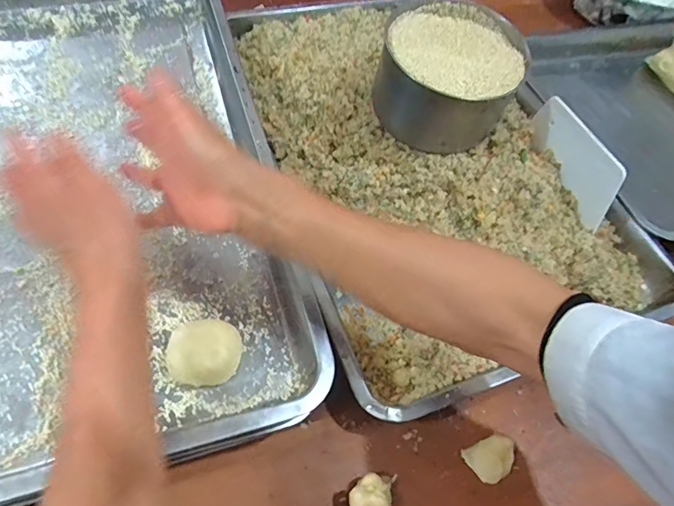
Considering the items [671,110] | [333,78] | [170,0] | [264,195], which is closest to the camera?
[264,195]

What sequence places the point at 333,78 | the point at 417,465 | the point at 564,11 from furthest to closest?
the point at 564,11 > the point at 333,78 > the point at 417,465

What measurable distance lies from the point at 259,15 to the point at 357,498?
0.637 meters

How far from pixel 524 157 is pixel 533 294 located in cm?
23.8

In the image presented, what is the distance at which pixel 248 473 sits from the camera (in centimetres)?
37.6

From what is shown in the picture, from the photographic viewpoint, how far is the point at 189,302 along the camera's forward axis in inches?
15.24

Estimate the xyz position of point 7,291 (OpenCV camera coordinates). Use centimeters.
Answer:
(-27.6, 3.2, 37.5)

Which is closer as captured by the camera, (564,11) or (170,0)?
(170,0)

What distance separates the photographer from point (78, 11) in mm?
578

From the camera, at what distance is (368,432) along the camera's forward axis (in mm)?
408

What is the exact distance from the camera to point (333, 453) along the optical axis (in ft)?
1.304

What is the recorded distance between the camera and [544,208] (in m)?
0.459

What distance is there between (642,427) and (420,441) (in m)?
0.221

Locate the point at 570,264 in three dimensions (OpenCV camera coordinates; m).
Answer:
(0.233, 0.011, 0.454)

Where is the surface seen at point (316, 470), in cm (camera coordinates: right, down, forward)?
(-1.8, 18.8, 38.8)

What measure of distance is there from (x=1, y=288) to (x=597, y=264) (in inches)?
21.58

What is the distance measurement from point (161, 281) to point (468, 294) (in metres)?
0.260

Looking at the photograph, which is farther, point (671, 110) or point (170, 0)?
point (671, 110)

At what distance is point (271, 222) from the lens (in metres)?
0.294

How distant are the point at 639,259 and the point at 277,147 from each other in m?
0.438

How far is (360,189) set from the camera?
474mm

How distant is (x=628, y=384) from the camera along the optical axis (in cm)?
22.7

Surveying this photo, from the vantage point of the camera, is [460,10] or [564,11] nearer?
[460,10]
